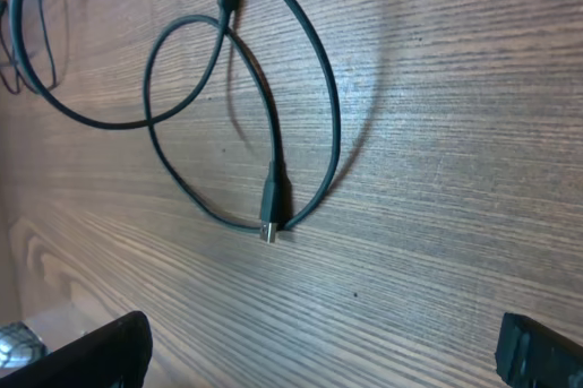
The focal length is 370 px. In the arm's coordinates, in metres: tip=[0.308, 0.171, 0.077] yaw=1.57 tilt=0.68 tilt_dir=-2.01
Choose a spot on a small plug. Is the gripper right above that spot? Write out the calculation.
Small plug: at (272, 210)
Going straight down, the gripper lands at: (448, 249)
Offset right in the image ≈ -0.105 m
Offset up in the image ≈ 0.007 m
Image right, in the arm's axes = (cos(yaw), sin(yaw)) = (cos(1.57), sin(1.57)) = (0.001, 1.000)
Image up, in the arm's axes = (-sin(yaw), cos(yaw)) = (-1.000, 0.001)
Move = offset right × image right + offset up × image up = -0.105 × (0.001, 1.000) + 0.007 × (-1.000, 0.001) = (-0.007, -0.105) m
New position = tip + move = (0.308, 0.171) + (-0.007, -0.105) = (0.301, 0.066) m
Distance to move = √((-0.007)² + (-0.105)²) = 0.105 m
Lined up (within 0.02 m)? 0.105 ≥ 0.02, so no
